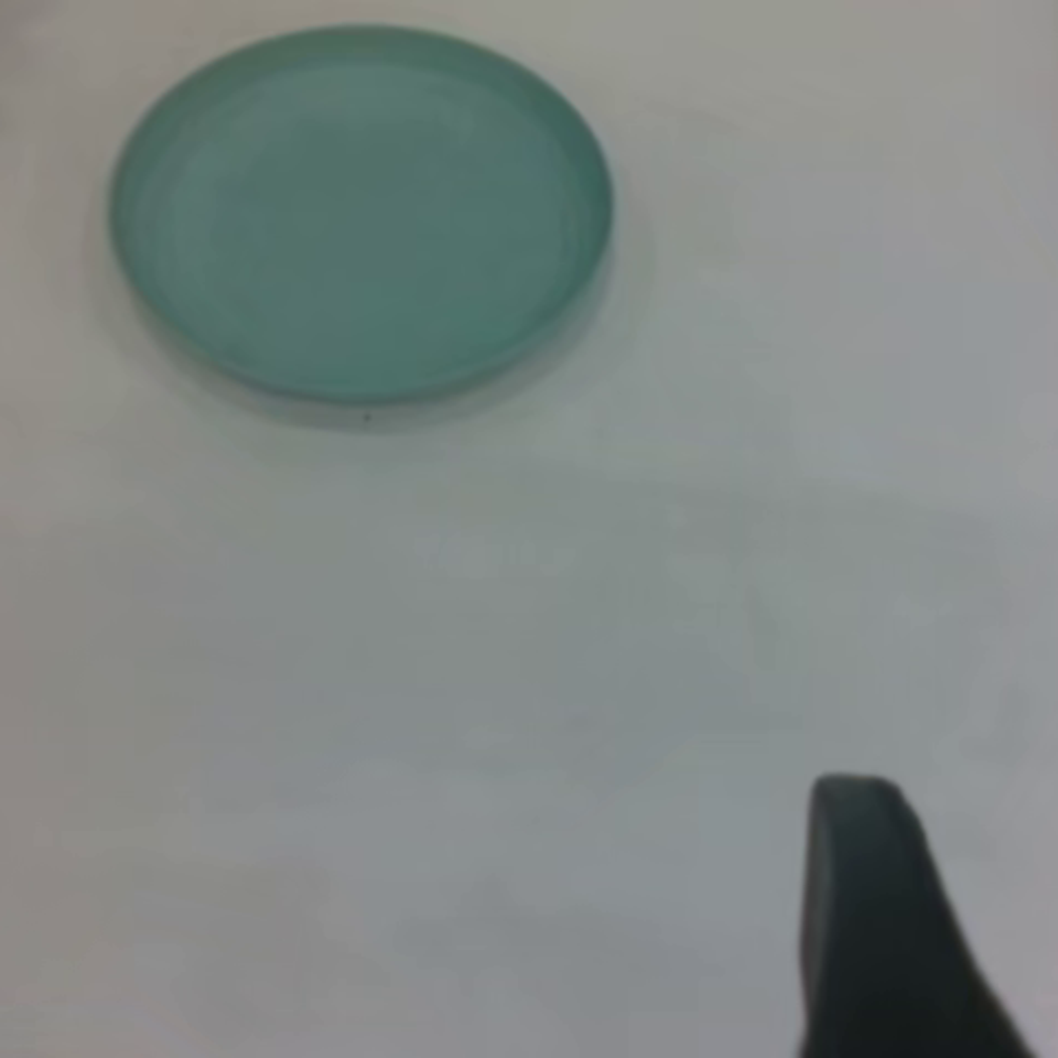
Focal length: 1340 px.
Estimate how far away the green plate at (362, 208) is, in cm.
53.9
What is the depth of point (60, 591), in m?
0.47
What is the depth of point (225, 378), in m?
0.52
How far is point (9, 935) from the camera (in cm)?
41.5
